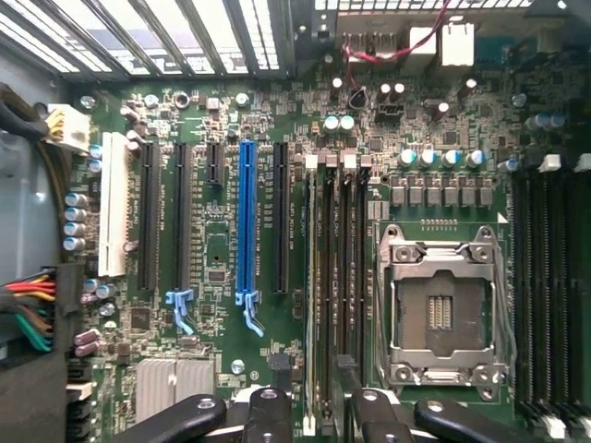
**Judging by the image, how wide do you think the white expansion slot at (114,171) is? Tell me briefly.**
About 1.5 centimetres.

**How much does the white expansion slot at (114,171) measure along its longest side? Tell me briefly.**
Roughly 8.6 centimetres at its longest.

